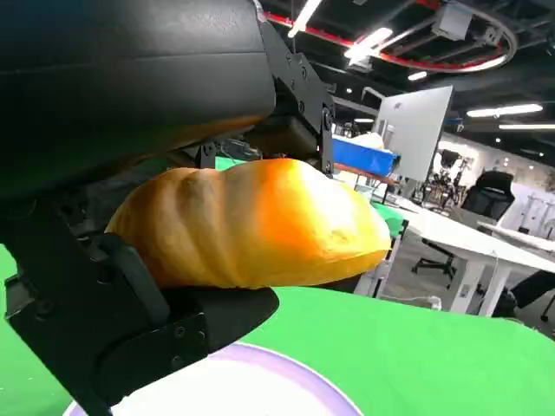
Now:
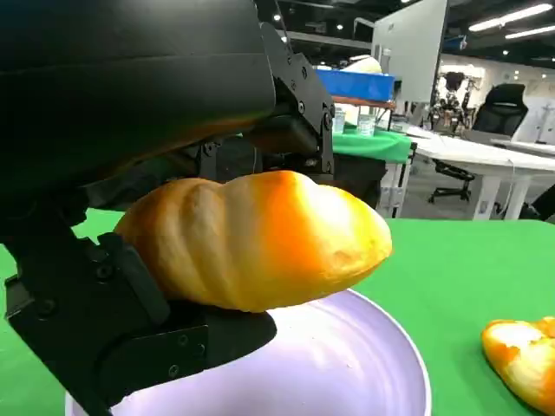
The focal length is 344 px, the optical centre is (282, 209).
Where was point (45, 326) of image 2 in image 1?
on the gripper
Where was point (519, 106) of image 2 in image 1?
[506, 193]
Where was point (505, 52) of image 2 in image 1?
[497, 140]
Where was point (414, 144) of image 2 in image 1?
[406, 221]
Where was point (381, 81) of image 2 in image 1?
[382, 157]
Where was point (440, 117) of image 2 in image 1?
[432, 189]
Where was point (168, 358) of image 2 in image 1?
on the gripper
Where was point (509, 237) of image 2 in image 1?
[487, 336]
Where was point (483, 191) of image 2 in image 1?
[466, 275]
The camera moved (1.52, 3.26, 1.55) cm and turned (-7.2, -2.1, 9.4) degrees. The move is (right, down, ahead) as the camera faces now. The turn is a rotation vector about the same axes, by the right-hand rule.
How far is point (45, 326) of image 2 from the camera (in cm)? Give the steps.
Match in image 1: it moves with the camera, so can't triangulate
Estimated depth ≈ 7.1 cm
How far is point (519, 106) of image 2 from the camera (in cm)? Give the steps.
Match in image 1: (506, 193)
Lens distortion: small
With the camera's turn undone = (506, 193) rotated by (7.2, 2.1, -9.4) degrees = (520, 109)
Parallax in y = 109 − 106 = 3 px, too small to triangulate
Estimated depth ≈ 284.6 cm
